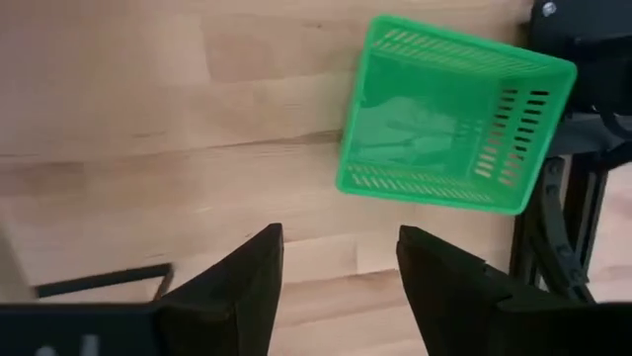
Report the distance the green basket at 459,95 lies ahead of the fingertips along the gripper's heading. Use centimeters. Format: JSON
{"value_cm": 18.5}
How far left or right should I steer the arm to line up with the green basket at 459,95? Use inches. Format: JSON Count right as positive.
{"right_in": 4.5}
